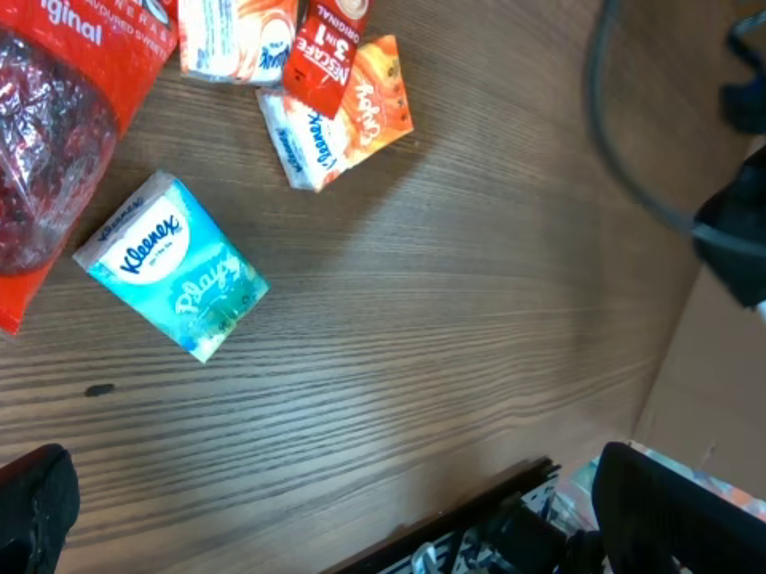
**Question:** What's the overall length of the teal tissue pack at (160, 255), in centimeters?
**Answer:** around 7.2 cm

